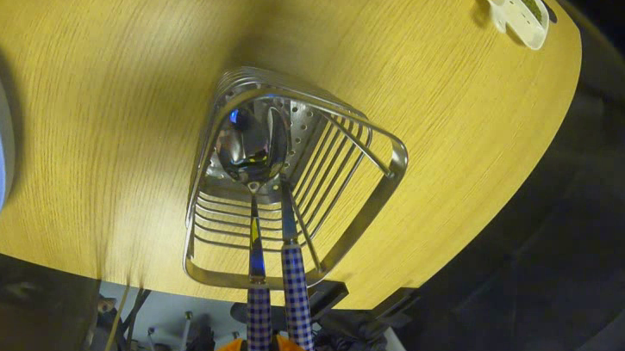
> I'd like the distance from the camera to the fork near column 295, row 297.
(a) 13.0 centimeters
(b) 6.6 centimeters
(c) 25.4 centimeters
a
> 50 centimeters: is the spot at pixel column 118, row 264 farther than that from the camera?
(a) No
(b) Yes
a
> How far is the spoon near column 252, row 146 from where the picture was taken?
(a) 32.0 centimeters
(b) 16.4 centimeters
b
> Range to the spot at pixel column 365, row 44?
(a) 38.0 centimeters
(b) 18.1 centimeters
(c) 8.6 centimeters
b
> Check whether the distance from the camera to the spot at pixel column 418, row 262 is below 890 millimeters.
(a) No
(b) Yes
b
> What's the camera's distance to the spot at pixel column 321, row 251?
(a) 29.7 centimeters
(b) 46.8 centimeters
a
